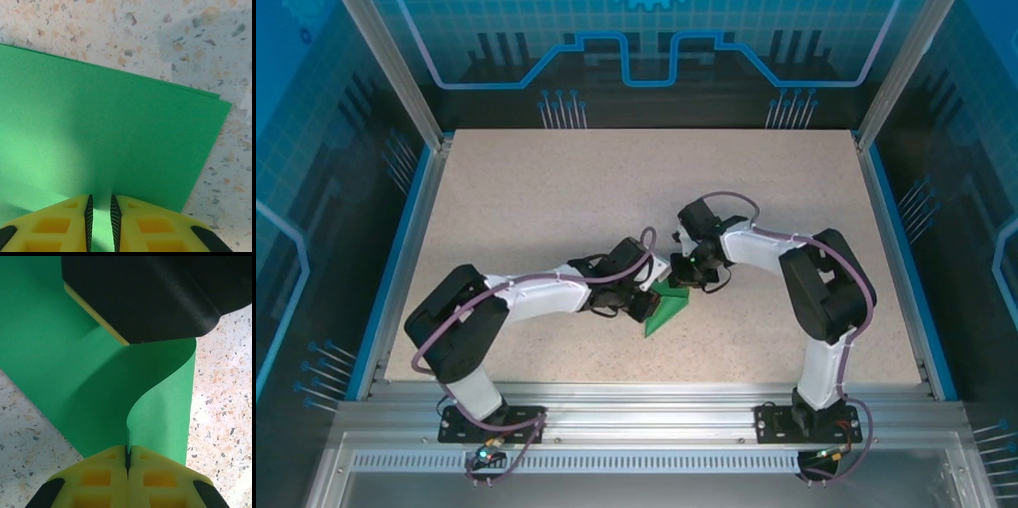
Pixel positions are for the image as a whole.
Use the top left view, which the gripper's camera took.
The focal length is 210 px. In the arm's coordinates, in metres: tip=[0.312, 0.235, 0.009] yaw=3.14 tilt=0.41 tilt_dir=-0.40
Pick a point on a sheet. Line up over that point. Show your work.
Sheet: at (88, 137)
Going straight down, the gripper lands at: (103, 203)
Error right in the picture ~ -0.006 m
Error up in the picture ~ 0.032 m
Picture right, in the arm's axes = (cos(yaw), sin(yaw)) = (cos(3.14), sin(3.14)) = (-1.000, 0.002)
Picture up, in the arm's axes = (-sin(yaw), cos(yaw)) = (-0.002, -1.000)
Move = error right * picture right + error up * picture up = -0.006 * (-1.000, 0.002) + 0.032 * (-0.002, -1.000) = (0.006, -0.032) m
New position = tip + move = (0.312, 0.235) + (0.006, -0.032) = (0.318, 0.203) m
Length of the move = sqrt(0.006**2 + (-0.032)**2) = 0.033 m
Lined up already (within 0.02 m)? 0.033 >= 0.02, so no
